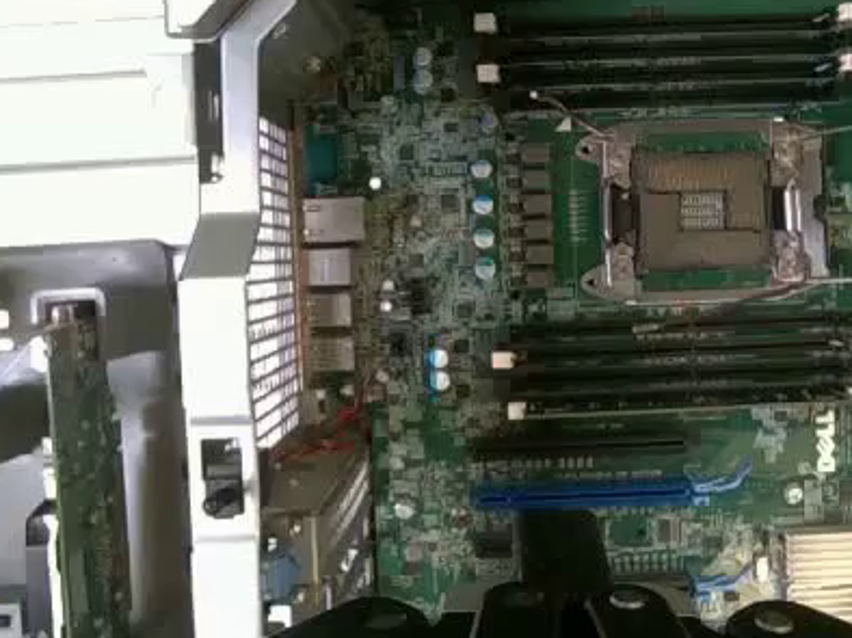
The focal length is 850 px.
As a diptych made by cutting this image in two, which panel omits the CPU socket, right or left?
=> left
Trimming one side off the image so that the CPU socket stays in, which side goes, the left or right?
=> left
